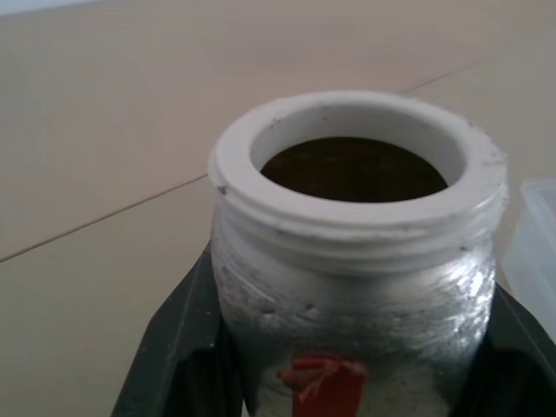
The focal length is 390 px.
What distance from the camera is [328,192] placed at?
0.241ft

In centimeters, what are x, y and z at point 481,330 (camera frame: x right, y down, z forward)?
(3.2, 1.9, 6.0)

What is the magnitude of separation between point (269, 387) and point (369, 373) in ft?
0.056

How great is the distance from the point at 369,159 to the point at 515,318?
0.119 feet

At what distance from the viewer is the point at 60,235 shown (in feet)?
0.679

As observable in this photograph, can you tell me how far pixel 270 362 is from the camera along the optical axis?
60 millimetres

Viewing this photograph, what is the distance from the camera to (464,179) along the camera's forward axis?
54 millimetres

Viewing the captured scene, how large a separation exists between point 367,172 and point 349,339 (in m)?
0.031

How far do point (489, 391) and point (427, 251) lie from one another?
0.030 meters

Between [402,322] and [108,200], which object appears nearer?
[402,322]

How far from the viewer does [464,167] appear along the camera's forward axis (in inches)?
2.25

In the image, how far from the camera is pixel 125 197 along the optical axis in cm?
22.8

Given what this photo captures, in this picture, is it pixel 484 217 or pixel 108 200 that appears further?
pixel 108 200

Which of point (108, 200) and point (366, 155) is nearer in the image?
point (366, 155)

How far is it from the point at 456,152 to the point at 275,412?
0.172 ft

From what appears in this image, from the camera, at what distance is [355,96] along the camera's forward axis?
6.6cm

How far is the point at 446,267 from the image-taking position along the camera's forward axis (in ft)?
0.171

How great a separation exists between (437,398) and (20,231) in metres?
0.220

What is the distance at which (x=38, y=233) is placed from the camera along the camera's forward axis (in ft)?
0.680

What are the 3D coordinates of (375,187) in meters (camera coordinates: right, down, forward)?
(0.018, -0.004, 0.072)

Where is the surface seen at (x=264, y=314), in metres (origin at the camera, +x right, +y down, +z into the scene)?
(-0.002, 0.015, 0.056)
